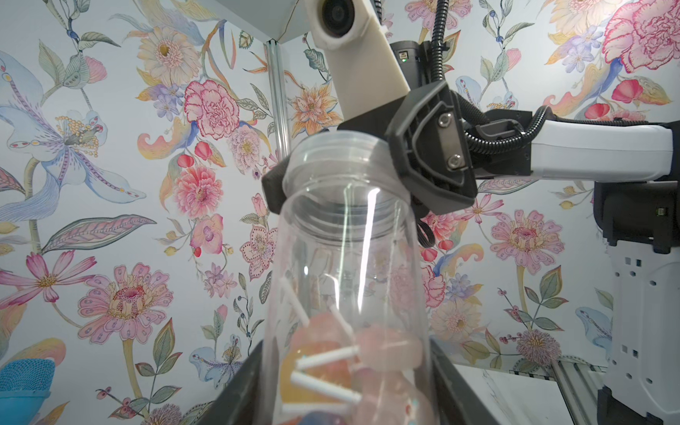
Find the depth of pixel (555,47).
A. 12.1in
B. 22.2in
B. 22.2in

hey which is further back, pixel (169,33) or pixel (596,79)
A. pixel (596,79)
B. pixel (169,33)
B. pixel (169,33)

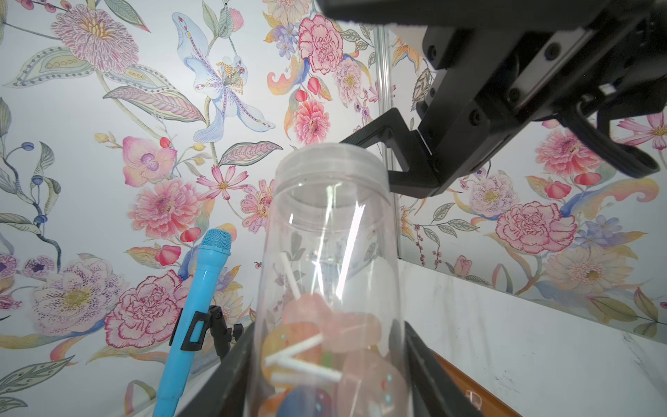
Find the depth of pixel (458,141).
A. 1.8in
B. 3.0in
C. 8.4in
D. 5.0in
D. 5.0in

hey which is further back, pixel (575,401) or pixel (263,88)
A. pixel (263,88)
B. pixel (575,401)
A. pixel (263,88)

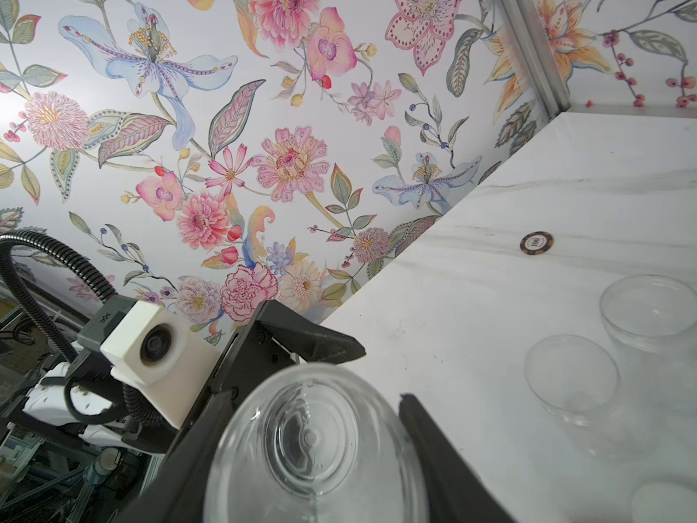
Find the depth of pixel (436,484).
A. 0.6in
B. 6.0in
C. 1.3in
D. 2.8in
D. 2.8in

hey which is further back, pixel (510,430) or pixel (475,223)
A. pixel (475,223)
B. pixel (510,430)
A. pixel (475,223)

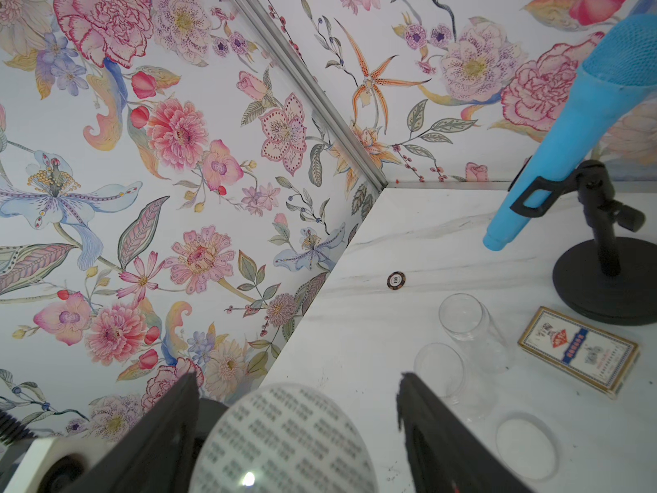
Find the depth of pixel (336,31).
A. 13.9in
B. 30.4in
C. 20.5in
C. 20.5in

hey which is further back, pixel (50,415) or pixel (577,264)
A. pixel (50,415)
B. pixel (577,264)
A. pixel (50,415)

